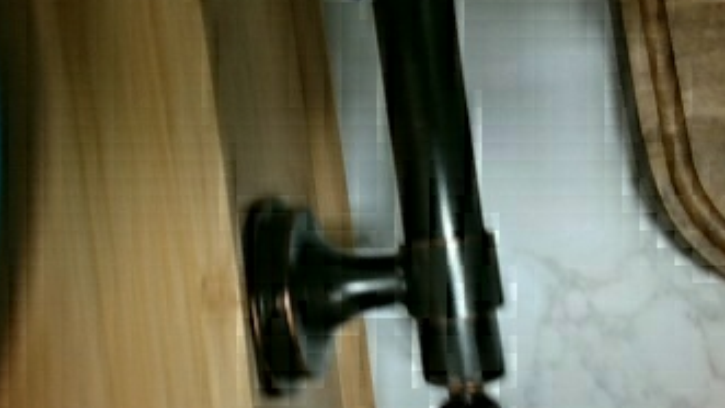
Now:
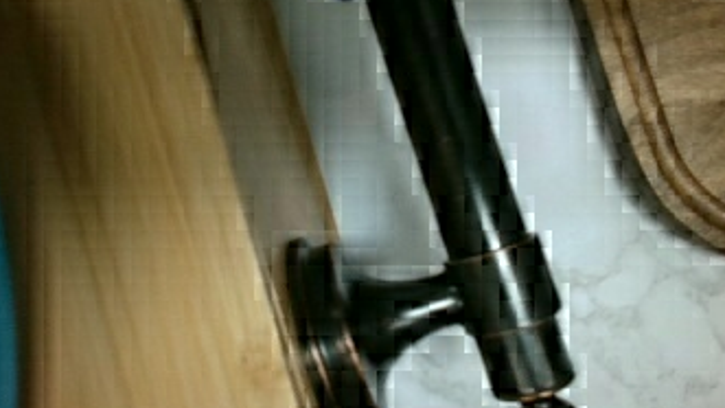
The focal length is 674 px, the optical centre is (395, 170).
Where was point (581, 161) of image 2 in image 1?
[597, 165]
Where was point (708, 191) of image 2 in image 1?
[720, 213]
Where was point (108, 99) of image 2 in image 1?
[117, 28]
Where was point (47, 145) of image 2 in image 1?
[58, 63]
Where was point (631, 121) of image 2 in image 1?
[651, 130]
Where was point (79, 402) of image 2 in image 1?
[54, 298]
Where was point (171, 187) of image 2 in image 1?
[161, 116]
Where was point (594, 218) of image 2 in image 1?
[602, 223]
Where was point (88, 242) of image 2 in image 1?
[82, 155]
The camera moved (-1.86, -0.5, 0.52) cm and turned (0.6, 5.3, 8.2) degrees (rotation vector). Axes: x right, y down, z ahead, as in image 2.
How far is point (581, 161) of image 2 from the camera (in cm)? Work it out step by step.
In image 1: (597, 165)
Lens distortion: small
With the camera's turn undone = (597, 165) rotated by (-0.6, -5.3, -8.2) degrees = (529, 148)
Shift in x = 529 - 581 = -52 px
Pixels from centre = 529 - 395 = 134 px
Depth = (focal length * move right - pixels from centre * move ahead) / shift = (674 * (-1.86) - 134 * 0.52) / (-52) = (-1253.64 - 69.68) / (-52) = -1323.32 / (-52) = 25.4 cm
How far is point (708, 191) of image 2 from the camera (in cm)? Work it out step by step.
In image 1: (720, 213)
Lens distortion: small
With the camera's turn undone = (720, 213) rotated by (-0.6, -5.3, -8.2) degrees = (650, 178)
Shift in x = 650 - 708 = -58 px
Pixels from centre = 650 - 395 = 255 px
Depth = (focal length * move right - pixels from centre * move ahead) / shift = (674 * (-1.86) - 255 * 0.52) / (-58) = (-1253.64 - 132.6) / (-58) = -1386.24 / (-58) = 23.9 cm
